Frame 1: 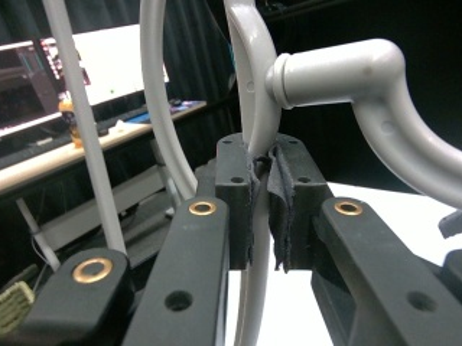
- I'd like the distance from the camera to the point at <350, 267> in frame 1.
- 6.3 cm
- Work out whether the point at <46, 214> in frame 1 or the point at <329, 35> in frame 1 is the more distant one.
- The point at <46, 214> in frame 1
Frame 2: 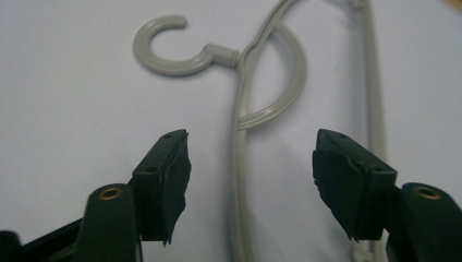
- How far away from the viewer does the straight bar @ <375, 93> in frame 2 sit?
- 19.9 cm
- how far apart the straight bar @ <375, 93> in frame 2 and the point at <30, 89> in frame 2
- 25.6 cm
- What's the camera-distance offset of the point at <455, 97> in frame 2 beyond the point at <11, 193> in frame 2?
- 9.0 cm
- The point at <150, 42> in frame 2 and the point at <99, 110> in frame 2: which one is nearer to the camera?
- The point at <99, 110> in frame 2
